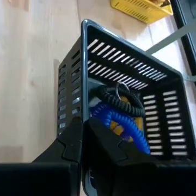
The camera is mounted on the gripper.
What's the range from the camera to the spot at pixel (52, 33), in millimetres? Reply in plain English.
The estimated depth of the spot at pixel (52, 33) from the camera is 298 millimetres.
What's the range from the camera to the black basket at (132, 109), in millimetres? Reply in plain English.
The estimated depth of the black basket at (132, 109) from the camera is 172 millimetres.
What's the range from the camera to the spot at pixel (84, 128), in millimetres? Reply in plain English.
The estimated depth of the spot at pixel (84, 128) from the camera is 92 millimetres.
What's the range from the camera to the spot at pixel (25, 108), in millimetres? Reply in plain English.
The estimated depth of the spot at pixel (25, 108) from the camera is 232 millimetres.
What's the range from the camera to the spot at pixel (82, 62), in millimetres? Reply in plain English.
The estimated depth of the spot at pixel (82, 62) from the camera is 122 millimetres.
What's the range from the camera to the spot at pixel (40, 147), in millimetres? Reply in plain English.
The estimated depth of the spot at pixel (40, 147) from the camera is 228 millimetres.
